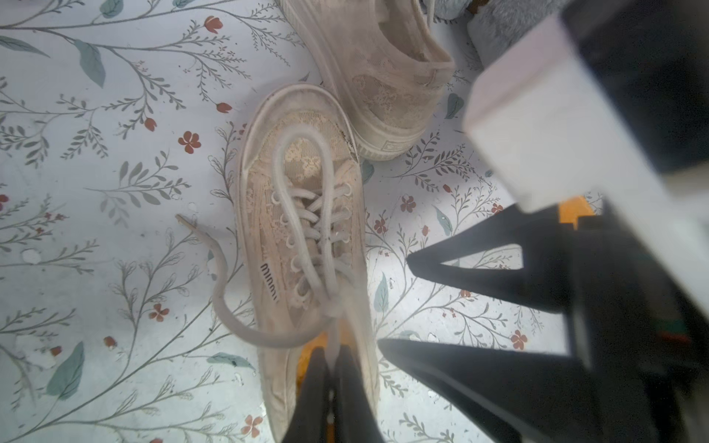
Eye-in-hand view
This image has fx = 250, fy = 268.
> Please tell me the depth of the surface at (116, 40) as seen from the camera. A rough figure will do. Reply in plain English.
About 8 inches from the camera.
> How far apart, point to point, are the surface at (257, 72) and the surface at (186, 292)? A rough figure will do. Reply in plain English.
About 7 inches, straight-line.
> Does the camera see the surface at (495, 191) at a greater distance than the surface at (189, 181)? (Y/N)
Y
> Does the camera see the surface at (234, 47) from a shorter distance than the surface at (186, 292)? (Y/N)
N
